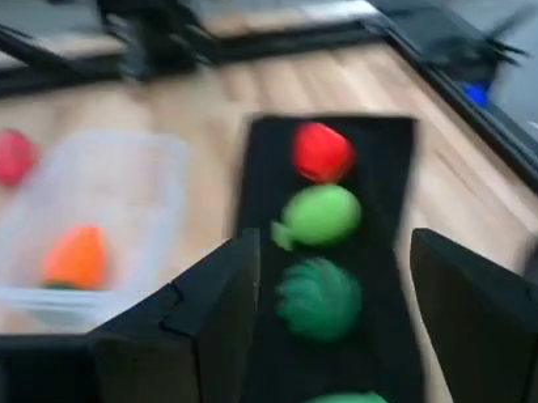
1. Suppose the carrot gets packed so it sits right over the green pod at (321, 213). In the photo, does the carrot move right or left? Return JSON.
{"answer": "right"}
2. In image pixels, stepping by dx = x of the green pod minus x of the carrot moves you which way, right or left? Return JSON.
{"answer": "right"}
